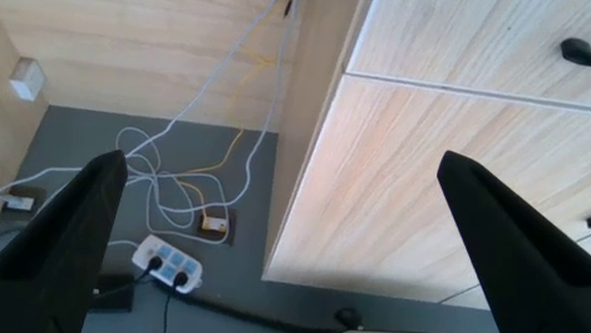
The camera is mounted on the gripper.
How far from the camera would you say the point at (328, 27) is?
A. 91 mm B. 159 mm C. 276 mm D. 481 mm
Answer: D
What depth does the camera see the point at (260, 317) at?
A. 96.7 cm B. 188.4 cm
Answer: A
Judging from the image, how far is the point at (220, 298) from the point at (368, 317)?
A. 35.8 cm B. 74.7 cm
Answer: A
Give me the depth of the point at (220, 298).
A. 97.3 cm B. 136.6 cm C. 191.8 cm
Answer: A
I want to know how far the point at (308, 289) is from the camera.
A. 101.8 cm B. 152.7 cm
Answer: A
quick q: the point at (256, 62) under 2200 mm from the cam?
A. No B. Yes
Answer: B
